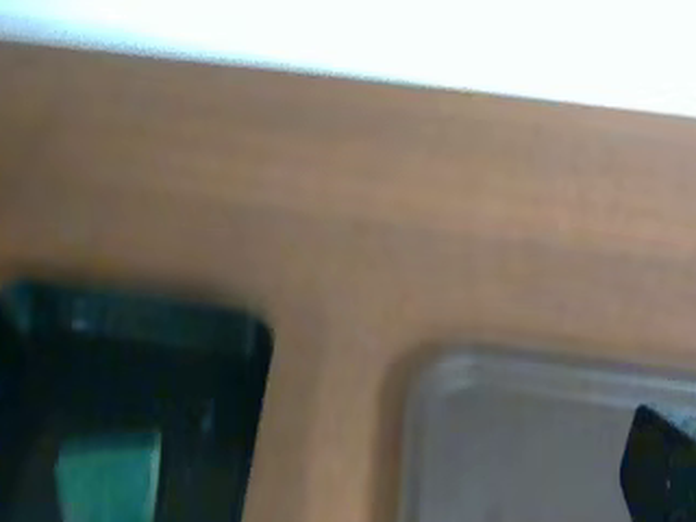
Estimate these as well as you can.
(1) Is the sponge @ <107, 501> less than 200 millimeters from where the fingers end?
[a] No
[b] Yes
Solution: [a]
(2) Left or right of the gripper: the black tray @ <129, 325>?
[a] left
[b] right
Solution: [a]
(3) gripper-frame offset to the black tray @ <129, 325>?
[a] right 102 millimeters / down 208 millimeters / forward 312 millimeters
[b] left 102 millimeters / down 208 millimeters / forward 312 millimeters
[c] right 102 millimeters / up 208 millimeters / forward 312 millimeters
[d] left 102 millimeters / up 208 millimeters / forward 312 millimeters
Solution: [b]
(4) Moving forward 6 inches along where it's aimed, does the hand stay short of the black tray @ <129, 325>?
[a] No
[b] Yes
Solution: [b]
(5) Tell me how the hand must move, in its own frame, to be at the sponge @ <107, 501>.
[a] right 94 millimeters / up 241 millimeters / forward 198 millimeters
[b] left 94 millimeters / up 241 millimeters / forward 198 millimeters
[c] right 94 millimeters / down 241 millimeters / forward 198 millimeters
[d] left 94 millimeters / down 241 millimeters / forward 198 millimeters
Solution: [d]
